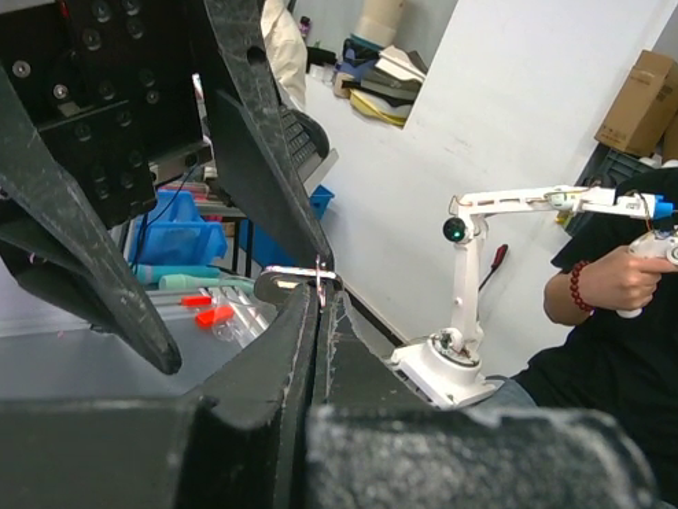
depth of the surface at (89,393): 0.74m
distance from camera to the surface at (306,364): 0.09m
the surface at (586,92) z-depth: 1.96m
distance from camera to the surface at (423,183): 2.55m
point-to-point distance the surface at (526,335)–the surface at (89,393): 1.88m
the surface at (538,80)–the surface at (306,364) distance: 2.27m
